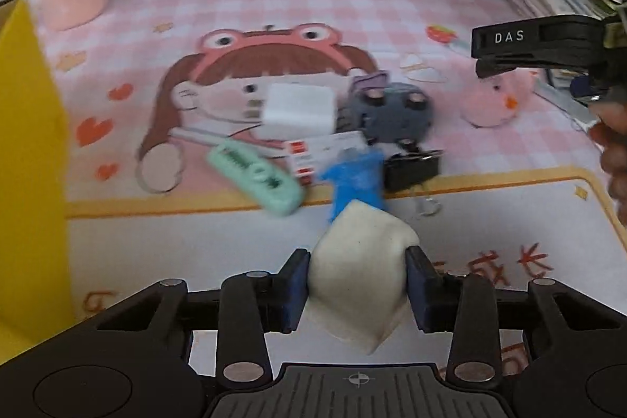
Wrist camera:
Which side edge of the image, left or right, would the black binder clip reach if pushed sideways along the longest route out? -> left
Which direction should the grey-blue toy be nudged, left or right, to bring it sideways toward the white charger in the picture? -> left
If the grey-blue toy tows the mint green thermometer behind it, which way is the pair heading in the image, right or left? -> right
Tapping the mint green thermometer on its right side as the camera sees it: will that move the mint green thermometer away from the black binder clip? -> yes
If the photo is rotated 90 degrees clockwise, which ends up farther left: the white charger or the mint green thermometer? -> the mint green thermometer
